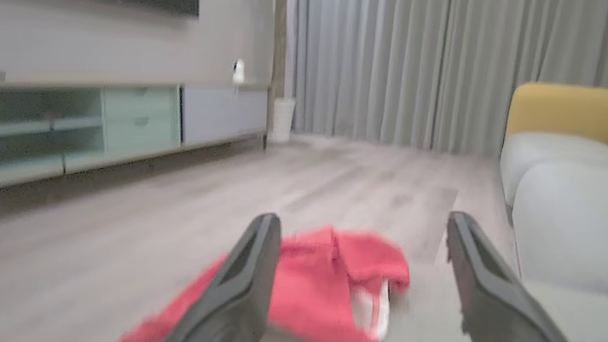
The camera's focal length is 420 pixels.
How far is the spot at (15, 316) from where the picture was taken? 1.05 m
How far is the spot at (444, 133) from where the picture was taken? 3.74 m
How far is the spot at (390, 145) from where the picture was taken? 3.93 m
How far is the spot at (197, 232) from where the picture was taken? 1.61 m
How far is the spot at (95, 338) from where the picture was taken? 0.97 m
How far is the spot at (464, 14) from where the picture was taken? 3.51 m
